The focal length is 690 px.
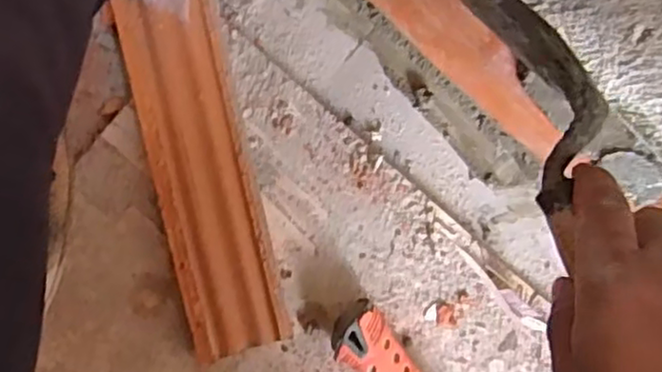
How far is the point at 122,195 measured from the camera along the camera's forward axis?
1.394ft

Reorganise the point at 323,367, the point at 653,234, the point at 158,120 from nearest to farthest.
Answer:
the point at 653,234 < the point at 158,120 < the point at 323,367

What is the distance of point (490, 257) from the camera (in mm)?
471

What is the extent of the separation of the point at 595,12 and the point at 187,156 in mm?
240

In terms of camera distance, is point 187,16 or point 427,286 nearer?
point 187,16

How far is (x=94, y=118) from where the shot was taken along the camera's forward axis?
430 mm

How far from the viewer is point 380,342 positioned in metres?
0.434

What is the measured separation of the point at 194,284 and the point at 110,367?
0.259 ft

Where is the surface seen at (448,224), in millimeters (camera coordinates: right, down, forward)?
(79, 26, 465)

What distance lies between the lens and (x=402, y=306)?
461 mm

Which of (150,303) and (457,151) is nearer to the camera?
(150,303)

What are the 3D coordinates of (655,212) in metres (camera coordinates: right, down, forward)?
(0.143, 0.012, 0.302)

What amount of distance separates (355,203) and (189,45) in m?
0.146

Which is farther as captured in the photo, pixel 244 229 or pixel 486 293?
pixel 486 293

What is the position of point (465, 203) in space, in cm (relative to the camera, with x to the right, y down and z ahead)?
(9.3, 1.2, 47.7)

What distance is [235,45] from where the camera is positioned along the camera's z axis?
43.1 centimetres

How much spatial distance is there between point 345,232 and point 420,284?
6.3 cm

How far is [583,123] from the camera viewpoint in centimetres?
31.8

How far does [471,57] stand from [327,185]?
0.122 meters

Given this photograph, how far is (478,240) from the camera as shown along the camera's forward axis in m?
0.475

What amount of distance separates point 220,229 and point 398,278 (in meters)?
0.125

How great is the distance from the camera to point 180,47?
1.339 feet

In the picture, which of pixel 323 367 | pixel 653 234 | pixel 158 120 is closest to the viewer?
pixel 653 234
